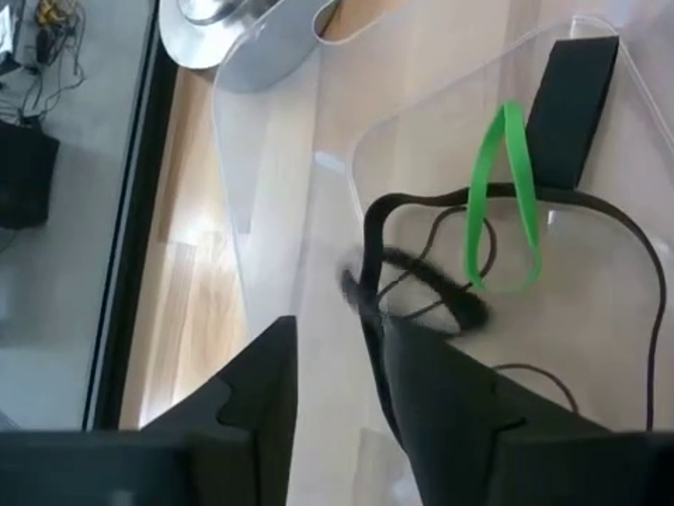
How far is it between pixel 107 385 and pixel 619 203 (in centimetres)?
30.6

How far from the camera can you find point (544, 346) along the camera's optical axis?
0.170 m

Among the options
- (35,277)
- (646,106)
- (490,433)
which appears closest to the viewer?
(490,433)

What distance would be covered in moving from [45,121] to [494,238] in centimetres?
280.6

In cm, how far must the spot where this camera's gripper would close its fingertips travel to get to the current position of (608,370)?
10.4

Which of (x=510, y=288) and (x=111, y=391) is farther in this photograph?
(x=111, y=391)

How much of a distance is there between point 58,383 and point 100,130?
46.03 inches

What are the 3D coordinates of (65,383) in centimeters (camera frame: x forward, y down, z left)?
(190.0, 57.3, 120.0)

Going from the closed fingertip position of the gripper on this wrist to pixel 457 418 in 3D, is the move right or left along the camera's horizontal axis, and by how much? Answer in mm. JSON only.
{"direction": "right", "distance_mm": 16}

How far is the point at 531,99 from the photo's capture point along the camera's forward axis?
18.6 cm

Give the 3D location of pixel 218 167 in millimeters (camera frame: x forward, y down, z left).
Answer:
(284, -54, 76)

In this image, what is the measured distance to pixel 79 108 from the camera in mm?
2159

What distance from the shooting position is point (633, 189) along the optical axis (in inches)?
6.43

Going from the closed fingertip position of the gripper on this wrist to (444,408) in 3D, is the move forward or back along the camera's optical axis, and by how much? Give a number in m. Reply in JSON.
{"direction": "back", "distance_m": 0.036}

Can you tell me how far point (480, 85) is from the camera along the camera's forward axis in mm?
199

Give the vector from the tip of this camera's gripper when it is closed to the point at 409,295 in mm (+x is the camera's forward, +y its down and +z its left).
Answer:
(91, -1, -29)

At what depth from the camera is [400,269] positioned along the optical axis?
0.204m

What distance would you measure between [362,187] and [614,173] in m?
0.102

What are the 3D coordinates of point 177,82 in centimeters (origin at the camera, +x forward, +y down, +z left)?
(31.7, -12.2, 11.5)

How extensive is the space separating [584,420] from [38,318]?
2548 millimetres

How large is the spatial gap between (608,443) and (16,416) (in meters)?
2.718

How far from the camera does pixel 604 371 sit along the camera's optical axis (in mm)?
159

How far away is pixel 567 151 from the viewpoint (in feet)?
0.517

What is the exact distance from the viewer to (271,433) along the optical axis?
0.217ft

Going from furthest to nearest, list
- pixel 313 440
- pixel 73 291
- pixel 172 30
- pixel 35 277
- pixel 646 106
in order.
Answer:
pixel 35 277, pixel 73 291, pixel 172 30, pixel 313 440, pixel 646 106

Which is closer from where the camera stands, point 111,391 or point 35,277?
point 111,391
